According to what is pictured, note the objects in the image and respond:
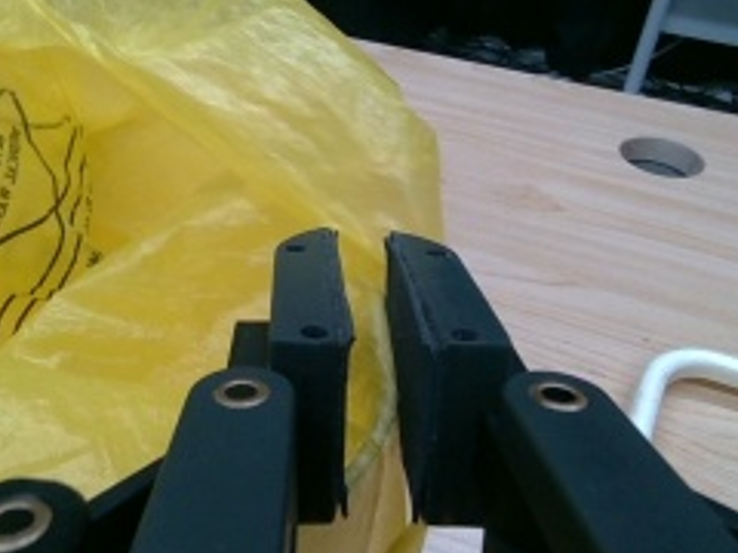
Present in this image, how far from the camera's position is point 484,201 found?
38.9cm

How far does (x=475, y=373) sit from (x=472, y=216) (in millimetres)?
304

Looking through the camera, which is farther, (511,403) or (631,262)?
(631,262)

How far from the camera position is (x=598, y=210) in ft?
1.272

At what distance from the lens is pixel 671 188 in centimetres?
40.8

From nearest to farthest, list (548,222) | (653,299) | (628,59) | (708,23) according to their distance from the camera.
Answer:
1. (653,299)
2. (548,222)
3. (708,23)
4. (628,59)

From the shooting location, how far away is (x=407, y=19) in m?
1.833

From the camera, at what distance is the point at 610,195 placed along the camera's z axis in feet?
1.316

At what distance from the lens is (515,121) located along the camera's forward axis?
463 mm

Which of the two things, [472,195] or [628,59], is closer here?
[472,195]

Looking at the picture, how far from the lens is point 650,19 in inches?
64.54

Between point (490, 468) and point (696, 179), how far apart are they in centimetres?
39.3

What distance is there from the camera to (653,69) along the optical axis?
1930mm

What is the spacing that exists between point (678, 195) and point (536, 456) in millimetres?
381

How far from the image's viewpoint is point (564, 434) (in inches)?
2.69

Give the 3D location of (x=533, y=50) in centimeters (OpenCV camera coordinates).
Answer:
(50.1, -69.8, 208.2)

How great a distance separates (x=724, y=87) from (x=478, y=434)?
7.175 feet

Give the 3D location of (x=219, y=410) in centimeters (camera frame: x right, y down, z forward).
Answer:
(-1.5, 1.3, 6.7)

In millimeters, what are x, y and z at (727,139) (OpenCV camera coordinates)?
(234, -91, 460)

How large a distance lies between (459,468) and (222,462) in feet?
0.106

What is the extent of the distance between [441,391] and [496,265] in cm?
27.3

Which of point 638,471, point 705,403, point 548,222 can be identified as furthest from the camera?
point 548,222

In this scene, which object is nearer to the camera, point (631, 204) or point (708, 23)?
point (631, 204)
